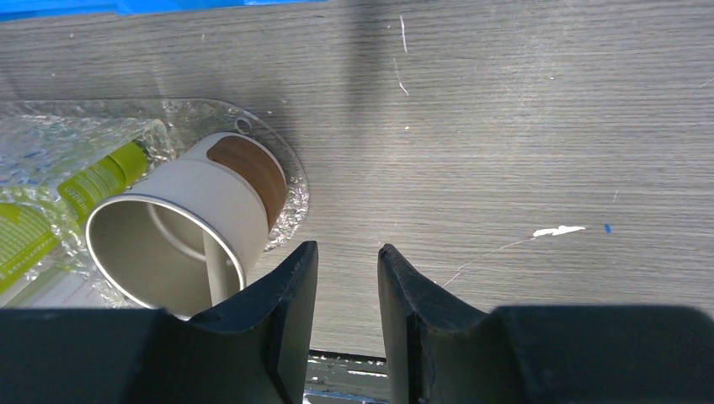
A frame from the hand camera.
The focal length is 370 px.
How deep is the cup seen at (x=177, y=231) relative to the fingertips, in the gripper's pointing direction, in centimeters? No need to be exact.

Roughly 5 centimeters.

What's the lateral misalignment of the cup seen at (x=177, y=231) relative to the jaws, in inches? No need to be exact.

Roughly 4 inches to the left.

